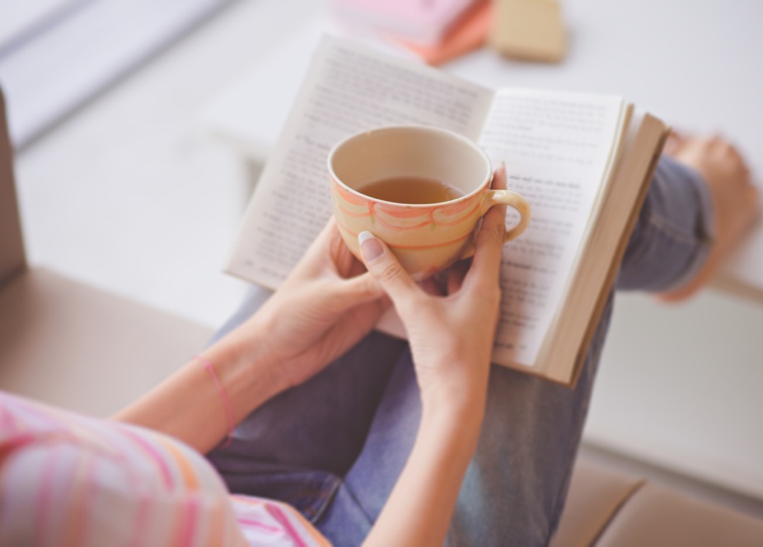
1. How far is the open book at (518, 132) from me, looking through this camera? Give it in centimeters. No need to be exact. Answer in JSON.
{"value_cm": 74}
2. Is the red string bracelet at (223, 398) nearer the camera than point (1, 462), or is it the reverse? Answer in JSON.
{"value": "point (1, 462)"}
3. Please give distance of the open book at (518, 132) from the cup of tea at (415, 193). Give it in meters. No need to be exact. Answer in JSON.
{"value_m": 0.10}
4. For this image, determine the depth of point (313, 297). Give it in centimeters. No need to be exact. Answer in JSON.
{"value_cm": 70}
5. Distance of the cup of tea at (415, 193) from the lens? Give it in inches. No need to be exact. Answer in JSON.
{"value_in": 27}
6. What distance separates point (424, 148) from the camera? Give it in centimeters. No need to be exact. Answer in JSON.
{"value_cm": 68}
